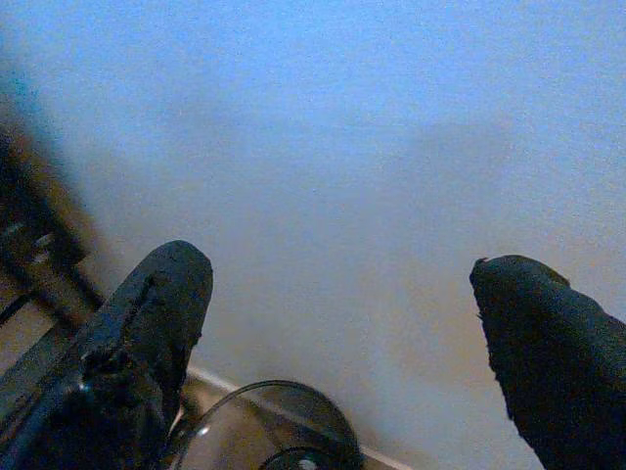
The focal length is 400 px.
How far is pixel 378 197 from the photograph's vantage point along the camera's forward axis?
0.294m

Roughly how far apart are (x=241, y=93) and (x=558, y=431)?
0.884 ft

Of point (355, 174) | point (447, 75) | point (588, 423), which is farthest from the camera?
point (355, 174)

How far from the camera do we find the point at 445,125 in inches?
9.16

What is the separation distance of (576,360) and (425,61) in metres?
0.186

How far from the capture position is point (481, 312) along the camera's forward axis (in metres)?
0.100

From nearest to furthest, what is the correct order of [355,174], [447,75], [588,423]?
[588,423]
[447,75]
[355,174]

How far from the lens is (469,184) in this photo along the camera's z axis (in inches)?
9.91

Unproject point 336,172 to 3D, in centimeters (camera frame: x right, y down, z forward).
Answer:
(1.8, -4.3, 29.6)

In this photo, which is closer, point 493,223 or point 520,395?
point 520,395

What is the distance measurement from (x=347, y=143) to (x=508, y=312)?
0.204 metres

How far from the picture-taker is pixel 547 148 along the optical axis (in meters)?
0.216

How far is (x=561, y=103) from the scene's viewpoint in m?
0.199

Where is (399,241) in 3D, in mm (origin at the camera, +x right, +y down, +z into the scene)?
(68, 9, 314)

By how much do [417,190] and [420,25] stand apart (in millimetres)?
106

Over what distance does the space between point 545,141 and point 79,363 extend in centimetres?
23.4

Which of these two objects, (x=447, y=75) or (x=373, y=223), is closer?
(x=447, y=75)

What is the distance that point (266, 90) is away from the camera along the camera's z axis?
10.74 inches

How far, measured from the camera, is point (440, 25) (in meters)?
0.199

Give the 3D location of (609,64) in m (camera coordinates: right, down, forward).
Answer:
(0.135, -0.076, 0.180)

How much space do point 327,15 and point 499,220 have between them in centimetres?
16.6

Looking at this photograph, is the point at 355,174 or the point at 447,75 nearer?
the point at 447,75

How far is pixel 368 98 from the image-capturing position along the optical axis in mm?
243
